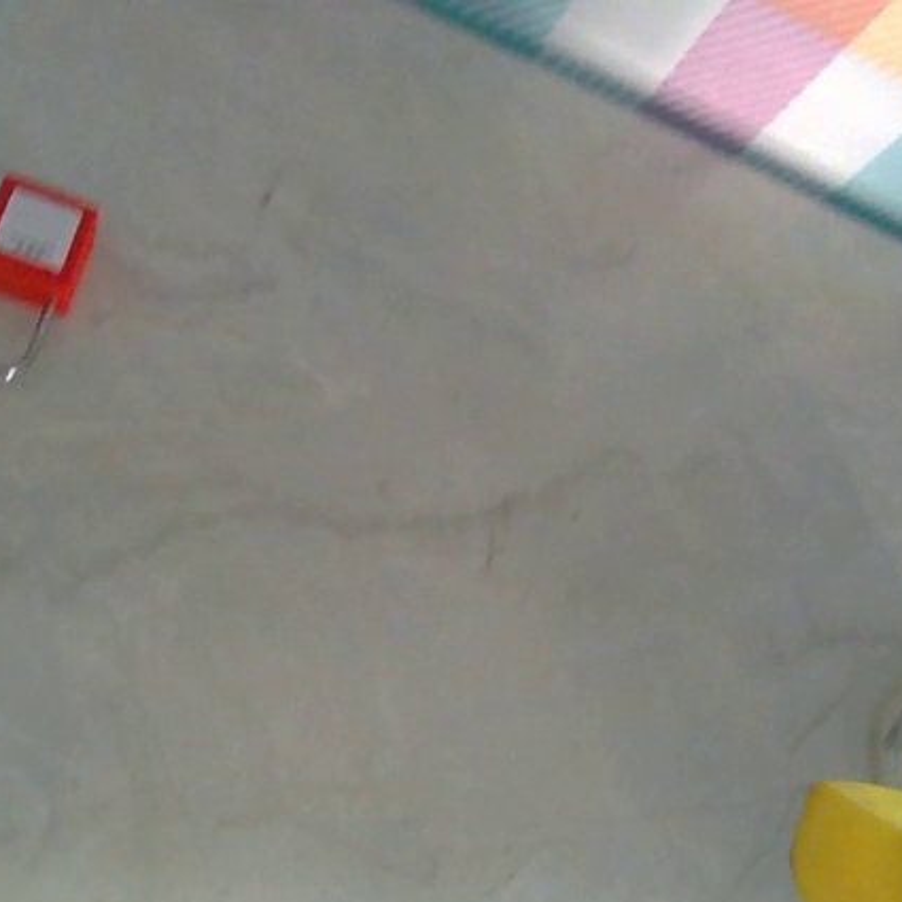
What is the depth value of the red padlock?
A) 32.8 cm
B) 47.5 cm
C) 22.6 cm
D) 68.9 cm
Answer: A
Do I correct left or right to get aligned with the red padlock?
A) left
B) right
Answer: A
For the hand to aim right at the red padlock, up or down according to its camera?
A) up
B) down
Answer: A
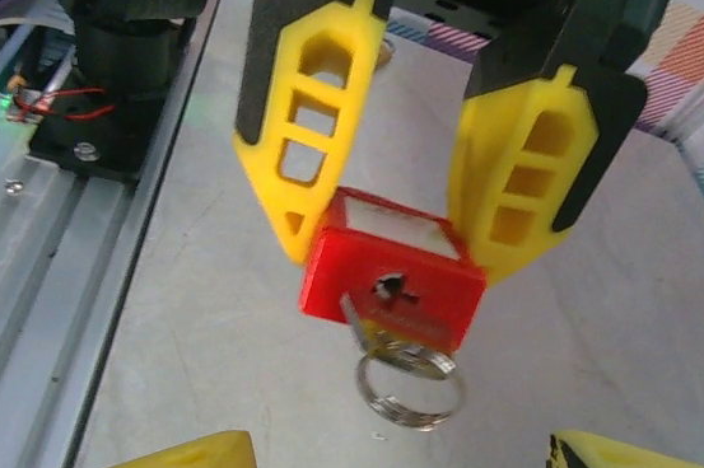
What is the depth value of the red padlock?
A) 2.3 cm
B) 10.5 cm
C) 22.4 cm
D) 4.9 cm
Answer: B
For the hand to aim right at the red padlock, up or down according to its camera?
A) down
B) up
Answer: B
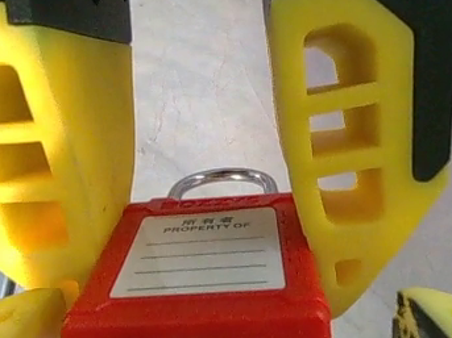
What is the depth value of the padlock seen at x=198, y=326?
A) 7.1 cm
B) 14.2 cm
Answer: A
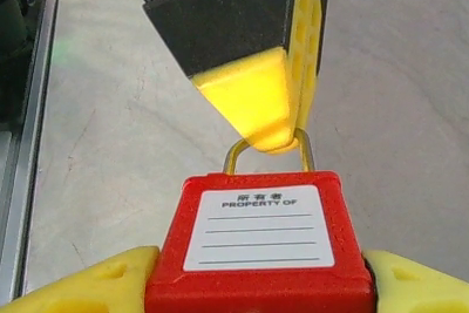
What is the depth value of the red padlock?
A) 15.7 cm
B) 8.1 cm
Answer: B
